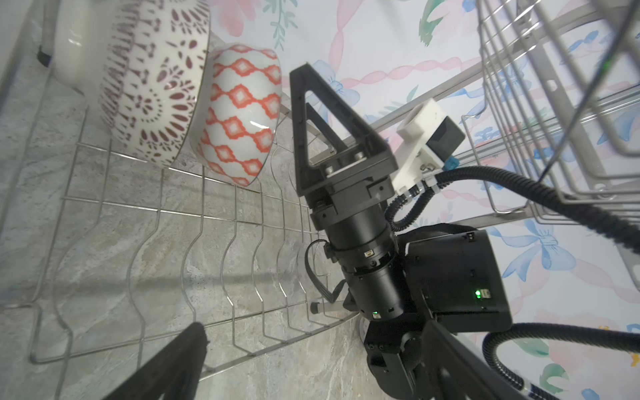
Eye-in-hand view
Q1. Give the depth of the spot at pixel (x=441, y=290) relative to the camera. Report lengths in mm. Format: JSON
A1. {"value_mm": 176}

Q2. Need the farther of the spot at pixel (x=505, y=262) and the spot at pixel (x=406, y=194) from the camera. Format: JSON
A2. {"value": "spot at pixel (x=505, y=262)"}

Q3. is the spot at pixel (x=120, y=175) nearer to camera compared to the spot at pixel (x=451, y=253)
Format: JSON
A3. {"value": false}

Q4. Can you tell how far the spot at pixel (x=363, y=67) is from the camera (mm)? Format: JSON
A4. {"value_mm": 447}

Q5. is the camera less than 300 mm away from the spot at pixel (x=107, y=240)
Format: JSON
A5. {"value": true}

